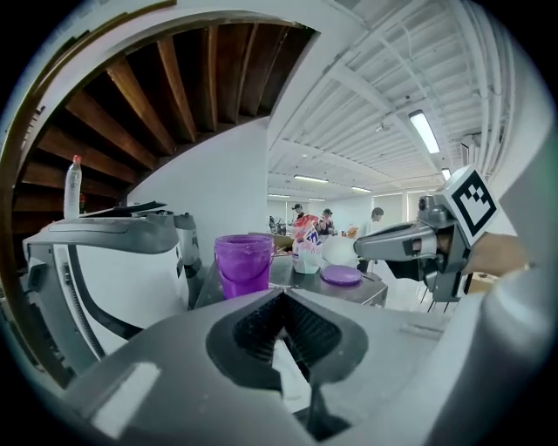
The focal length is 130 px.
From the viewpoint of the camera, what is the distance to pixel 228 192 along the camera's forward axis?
1.456 m

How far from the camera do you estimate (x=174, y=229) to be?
1.675 ft

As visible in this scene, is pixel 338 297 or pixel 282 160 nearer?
pixel 338 297

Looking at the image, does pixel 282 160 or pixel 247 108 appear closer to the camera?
pixel 247 108

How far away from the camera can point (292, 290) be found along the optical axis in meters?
0.101

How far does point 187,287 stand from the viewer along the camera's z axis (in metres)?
0.561

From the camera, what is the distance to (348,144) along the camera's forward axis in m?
2.183

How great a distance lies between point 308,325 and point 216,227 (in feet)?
5.085

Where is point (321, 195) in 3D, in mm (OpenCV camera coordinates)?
(1583, -1117, 4846)

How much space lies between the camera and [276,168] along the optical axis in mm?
3682

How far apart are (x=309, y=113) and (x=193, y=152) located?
1639 mm

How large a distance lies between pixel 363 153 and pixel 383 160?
2.150 ft

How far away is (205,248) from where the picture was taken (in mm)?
1391

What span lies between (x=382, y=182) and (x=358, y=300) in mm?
5053

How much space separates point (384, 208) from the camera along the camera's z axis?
4.400 metres

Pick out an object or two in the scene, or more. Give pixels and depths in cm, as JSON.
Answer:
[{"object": "scoop", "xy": [337, 253], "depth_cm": 18.9}, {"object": "bucket", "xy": [242, 266], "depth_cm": 29.3}]

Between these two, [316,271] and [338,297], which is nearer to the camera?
[338,297]

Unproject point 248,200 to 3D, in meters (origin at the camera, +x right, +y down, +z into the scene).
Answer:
(-0.390, -0.293, 1.568)
